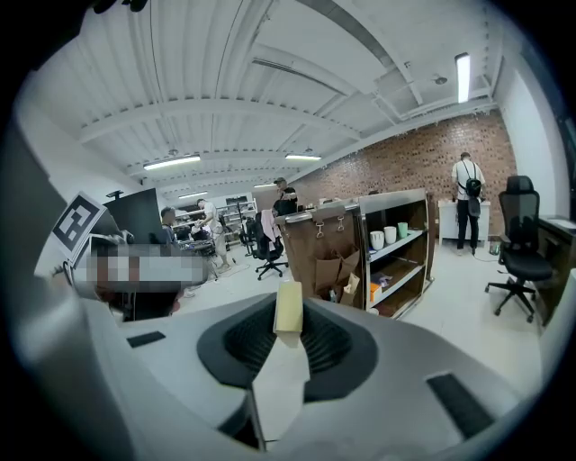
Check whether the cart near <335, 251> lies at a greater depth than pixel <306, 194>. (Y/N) N
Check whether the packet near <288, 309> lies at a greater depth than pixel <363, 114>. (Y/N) N
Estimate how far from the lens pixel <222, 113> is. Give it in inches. 67.6
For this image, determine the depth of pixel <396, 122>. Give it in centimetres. 192.8
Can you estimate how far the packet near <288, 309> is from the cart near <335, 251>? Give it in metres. 0.497
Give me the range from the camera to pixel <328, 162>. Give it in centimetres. 408.5
